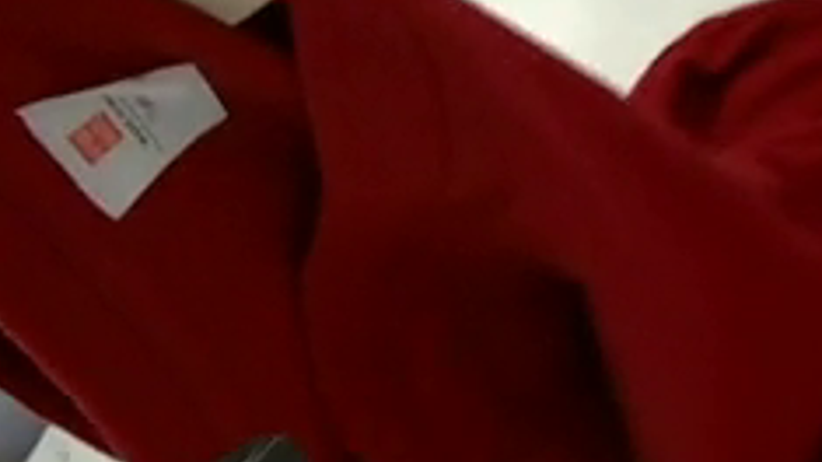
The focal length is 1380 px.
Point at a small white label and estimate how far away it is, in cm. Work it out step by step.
Position in the image: (120, 134)
Edge pixels: (66, 169), (172, 67)
Size in the image = √((172 - 66)² + (169 - 67)²) = 147 px
Real size ≈ 2.2 cm
Distance = focal length · real size / size in the image = 1380 · 2.2 / 147 = 20.7 cm
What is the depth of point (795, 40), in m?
0.455
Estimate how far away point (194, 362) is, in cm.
20.5
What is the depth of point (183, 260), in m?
0.205
